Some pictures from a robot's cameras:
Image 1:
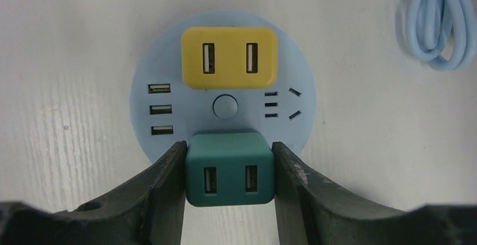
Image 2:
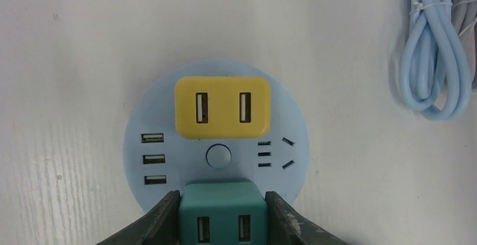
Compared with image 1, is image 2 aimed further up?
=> yes
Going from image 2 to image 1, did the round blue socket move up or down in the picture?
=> up
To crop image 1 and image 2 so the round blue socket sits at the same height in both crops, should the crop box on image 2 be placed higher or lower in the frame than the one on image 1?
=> lower
